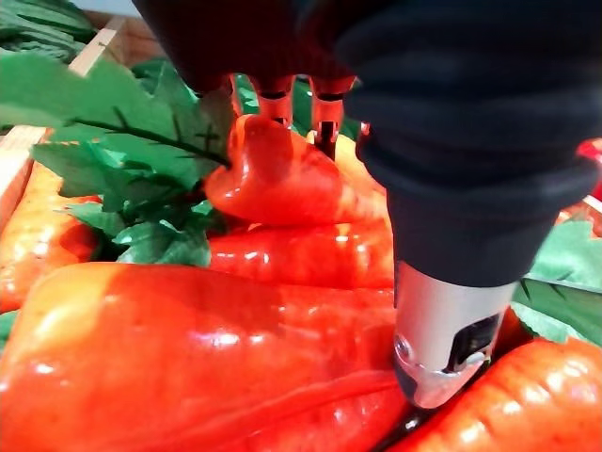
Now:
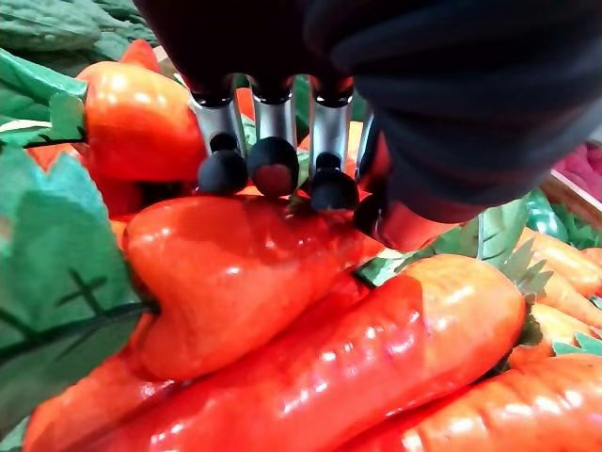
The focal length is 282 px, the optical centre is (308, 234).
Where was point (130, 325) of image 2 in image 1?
on the gripper
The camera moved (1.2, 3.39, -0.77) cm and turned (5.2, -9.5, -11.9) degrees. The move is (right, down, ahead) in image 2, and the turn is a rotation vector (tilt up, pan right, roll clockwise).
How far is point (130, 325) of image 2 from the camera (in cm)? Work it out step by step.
Same point in image 1: it moves with the camera, so can't triangulate
Estimated depth ≈ 7.2 cm
